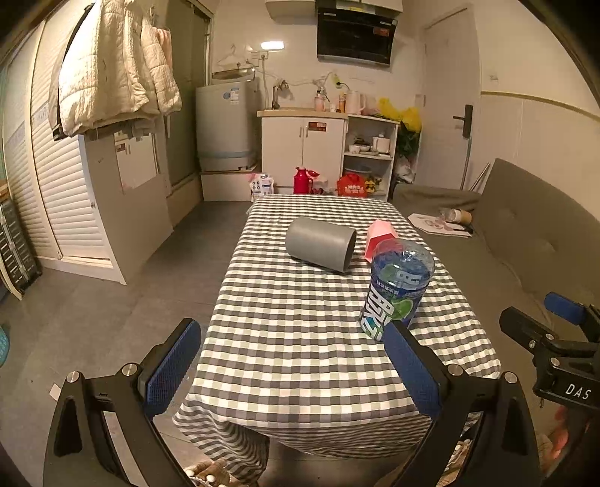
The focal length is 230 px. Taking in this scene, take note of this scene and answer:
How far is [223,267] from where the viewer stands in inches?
47.45

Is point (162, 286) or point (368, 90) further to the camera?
point (368, 90)

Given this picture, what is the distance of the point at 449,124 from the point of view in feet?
4.254

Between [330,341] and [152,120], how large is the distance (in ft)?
4.603

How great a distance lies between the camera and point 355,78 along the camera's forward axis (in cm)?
170.8

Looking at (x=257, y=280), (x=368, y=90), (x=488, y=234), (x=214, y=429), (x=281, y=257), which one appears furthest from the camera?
(x=368, y=90)

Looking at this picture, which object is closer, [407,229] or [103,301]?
[407,229]

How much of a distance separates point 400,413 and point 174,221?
177.2 cm

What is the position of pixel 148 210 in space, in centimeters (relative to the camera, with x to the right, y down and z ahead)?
(-87.7, -28.0, 120.3)

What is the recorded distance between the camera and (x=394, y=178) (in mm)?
2092

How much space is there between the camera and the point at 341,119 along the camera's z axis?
1.652 metres

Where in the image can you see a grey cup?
(321, 244)

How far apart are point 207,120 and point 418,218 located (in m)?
1.737

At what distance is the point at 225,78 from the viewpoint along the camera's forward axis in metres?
1.690

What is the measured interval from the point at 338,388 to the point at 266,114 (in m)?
1.985

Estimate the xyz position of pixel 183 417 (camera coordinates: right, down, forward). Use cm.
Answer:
(-12.5, 18.7, 19.8)

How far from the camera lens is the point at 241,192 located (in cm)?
195.9

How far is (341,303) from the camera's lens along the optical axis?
31.0 centimetres
